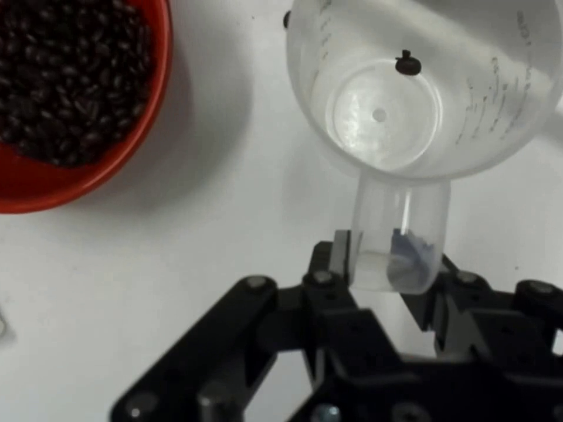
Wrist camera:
Query: please estimate depth for the tray at column 151, row 293
A) 554 millimeters B) 260 millimeters C) 122 millimeters D) 1182 millimeters
Result: B
Query: The beans at column 69, row 82 further away than the point at column 151, row 102?
A) Yes B) No
Result: A
Query: Is the distance from the camera to the point at column 409, row 275 smaller than the distance from the camera to the point at column 172, row 328?
A) Yes B) No
Result: A
Query: How much distance separates the camera from the point at column 168, row 241?
A) 485 millimeters B) 256 millimeters C) 136 millimeters D) 917 millimeters
Result: B
Query: how far away is the point at column 145, row 383 from the camera in this shot
A) 150 millimeters B) 88 millimeters C) 51 millimeters
Result: B
Query: Estimate the true distance between the tray at column 151, row 293 and the point at column 168, row 241.
A) 22 millimeters B) 53 millimeters C) 83 millimeters D) 34 millimeters
Result: D
Query: What's the depth of the point at column 298, row 227 in this frame?
A) 249 millimeters B) 406 millimeters
Result: A
Query: how far away is the point at column 221, row 302 from the camera in this shot
A) 246 millimeters B) 114 millimeters C) 53 millimeters
Result: B
